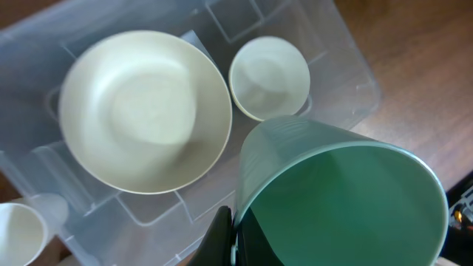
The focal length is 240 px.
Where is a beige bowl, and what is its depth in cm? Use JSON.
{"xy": [145, 103], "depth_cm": 34.0}
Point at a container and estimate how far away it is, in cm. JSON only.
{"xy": [126, 228], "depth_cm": 36.5}
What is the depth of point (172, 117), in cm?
35.1
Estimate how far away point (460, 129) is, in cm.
51.2
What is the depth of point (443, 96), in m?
0.497
